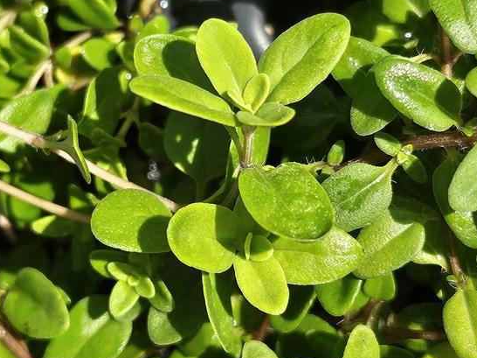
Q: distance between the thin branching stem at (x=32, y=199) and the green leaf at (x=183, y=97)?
3.0 cm.
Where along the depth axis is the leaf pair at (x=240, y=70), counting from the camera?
9.6 cm.
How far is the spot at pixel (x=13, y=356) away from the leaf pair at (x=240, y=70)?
3.9 cm.
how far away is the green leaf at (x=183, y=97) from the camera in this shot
8.9 cm.
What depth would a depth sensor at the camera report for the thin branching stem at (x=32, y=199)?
11.3 cm.
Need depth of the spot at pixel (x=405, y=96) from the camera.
9.6 cm.
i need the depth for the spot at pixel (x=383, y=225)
10.3 cm.
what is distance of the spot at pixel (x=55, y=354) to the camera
11.1 cm.
